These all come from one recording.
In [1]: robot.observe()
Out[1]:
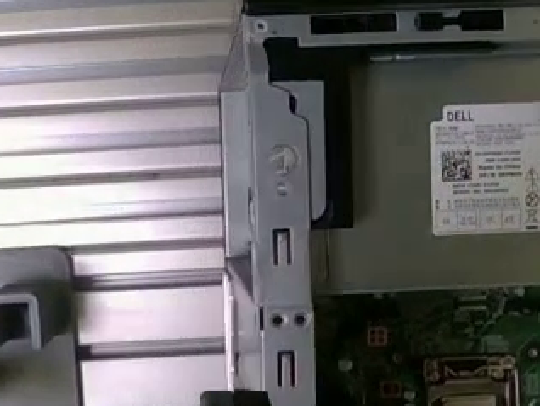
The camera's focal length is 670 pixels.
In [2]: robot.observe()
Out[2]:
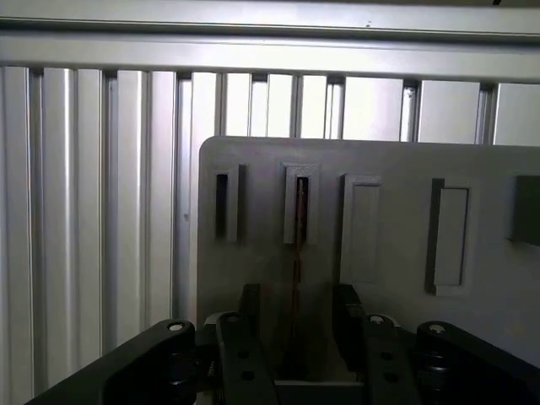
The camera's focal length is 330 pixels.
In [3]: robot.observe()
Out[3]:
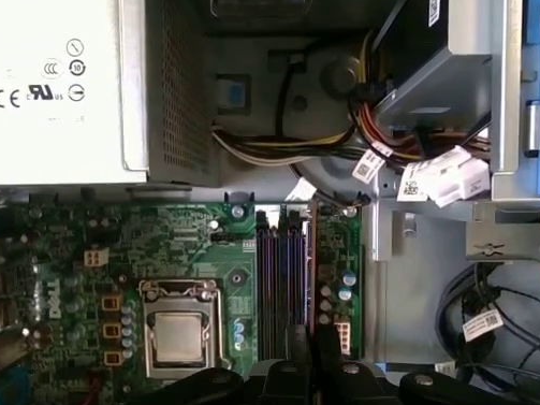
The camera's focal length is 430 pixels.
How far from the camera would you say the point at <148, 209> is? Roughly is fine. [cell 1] 0.37m
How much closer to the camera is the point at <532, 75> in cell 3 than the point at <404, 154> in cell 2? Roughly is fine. 0.04m
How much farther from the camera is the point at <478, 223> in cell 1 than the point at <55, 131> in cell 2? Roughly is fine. 0.06m
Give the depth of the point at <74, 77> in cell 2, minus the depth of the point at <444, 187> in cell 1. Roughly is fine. -0.06m
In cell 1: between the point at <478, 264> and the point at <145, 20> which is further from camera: the point at <145, 20>
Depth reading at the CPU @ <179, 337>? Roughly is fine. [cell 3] 0.27m
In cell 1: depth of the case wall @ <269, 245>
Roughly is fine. 0.21m
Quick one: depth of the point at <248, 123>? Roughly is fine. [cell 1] 0.21m
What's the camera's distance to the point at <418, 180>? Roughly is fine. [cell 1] 0.23m
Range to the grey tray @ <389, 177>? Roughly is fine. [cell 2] 0.17m
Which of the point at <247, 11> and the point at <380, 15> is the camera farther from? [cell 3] the point at <380, 15>
